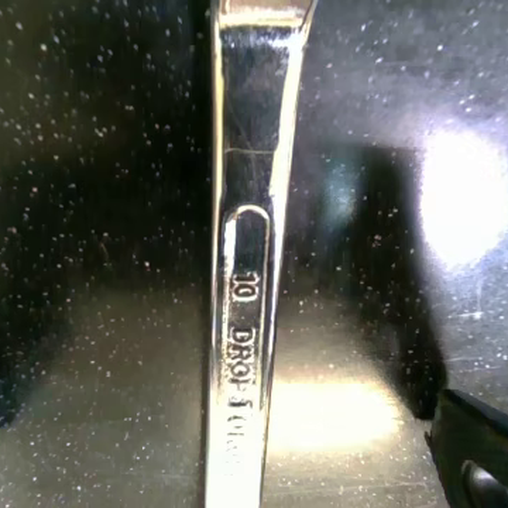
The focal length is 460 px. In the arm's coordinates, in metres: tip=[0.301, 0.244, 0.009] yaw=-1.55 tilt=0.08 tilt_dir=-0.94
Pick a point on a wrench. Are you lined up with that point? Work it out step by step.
Wrench: pixel (244, 212)
Where the gripper would land: (201, 424)
Error right in the picture ≈ 0.008 m
Error up in the picture ≈ 0.049 m
Picture right, in the arm's axes = (cos(yaw), sin(yaw)) = (cos(-1.55), sin(-1.55)) = (0.021, -1.000)
Picture up, in the arm's axes = (-sin(yaw), cos(yaw)) = (1.000, 0.021)
Move = error right × picture right + error up × picture up = 0.008 × (0.021, -1.000) + 0.049 × (1.000, 0.021) = (0.049, -0.007) m
Goal = tip + move = (0.301, 0.244) + (0.049, -0.007) = (0.350, 0.237) m
Distance to move = √(0.049² + (-0.007)²) = 0.049 m
Lined up (within 0.02 m)? 0.049 ≥ 0.02, so no
